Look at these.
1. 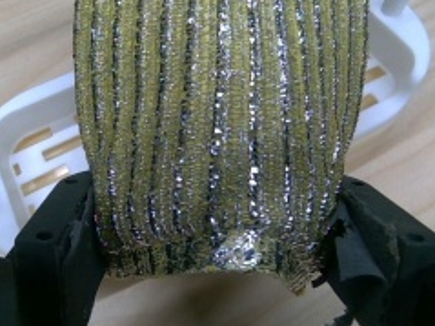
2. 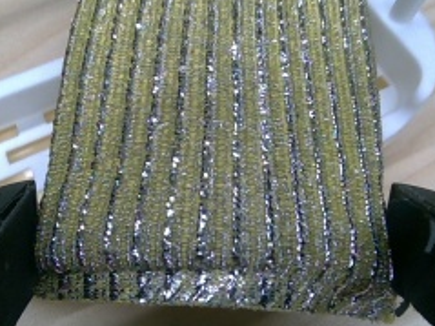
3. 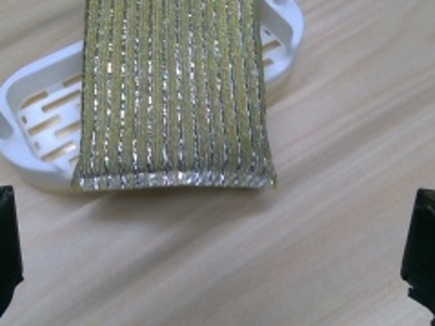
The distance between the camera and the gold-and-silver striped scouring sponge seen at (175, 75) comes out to 184 mm.
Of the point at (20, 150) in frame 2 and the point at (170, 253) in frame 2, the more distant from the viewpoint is the point at (20, 150) in frame 2.
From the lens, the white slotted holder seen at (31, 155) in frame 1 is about 138 mm away.
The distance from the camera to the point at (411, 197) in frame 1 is 149 mm.
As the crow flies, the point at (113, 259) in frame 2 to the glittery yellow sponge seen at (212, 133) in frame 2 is 34 mm.
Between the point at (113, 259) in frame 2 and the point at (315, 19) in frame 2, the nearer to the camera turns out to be the point at (113, 259) in frame 2.
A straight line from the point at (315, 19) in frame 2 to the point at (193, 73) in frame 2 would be 34 mm long.
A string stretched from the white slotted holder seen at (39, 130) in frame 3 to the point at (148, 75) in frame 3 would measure 63 mm.
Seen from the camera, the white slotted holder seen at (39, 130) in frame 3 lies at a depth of 190 mm.
